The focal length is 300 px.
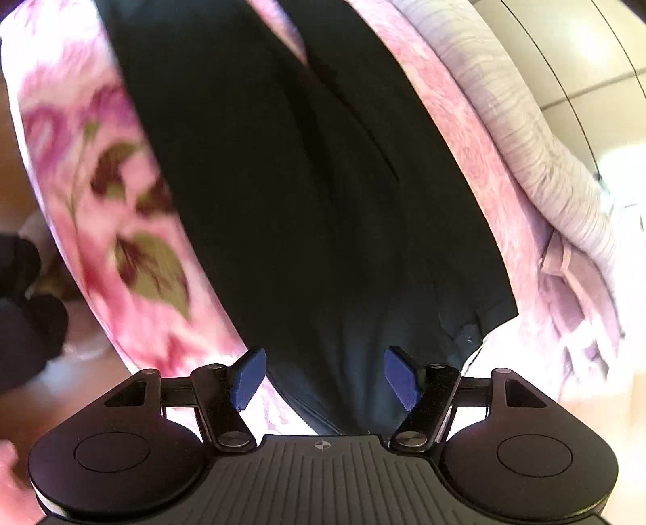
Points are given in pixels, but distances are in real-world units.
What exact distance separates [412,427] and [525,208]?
0.754 metres

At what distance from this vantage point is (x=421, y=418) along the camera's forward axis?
65mm

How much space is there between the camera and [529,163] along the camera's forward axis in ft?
1.850

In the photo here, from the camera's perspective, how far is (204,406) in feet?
0.231

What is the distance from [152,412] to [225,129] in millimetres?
247

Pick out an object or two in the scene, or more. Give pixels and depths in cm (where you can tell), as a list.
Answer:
- striped white quilt (537, 154): 54.5 cm
- bedspread (133, 226)
- trousers (323, 202)

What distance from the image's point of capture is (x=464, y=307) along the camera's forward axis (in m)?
0.387

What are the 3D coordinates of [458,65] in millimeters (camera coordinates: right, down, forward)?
(330, -497, 510)

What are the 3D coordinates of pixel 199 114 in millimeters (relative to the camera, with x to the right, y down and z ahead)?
(-105, -149, 227)

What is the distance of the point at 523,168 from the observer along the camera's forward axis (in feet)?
1.908

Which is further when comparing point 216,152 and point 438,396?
point 216,152

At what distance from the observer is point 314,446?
0.184 ft

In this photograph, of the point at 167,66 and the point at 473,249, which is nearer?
the point at 167,66

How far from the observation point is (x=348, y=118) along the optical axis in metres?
0.298

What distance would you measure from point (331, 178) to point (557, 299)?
69.9 cm

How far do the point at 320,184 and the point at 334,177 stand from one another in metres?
0.018

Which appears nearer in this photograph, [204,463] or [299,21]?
[204,463]

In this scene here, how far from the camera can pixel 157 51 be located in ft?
0.666
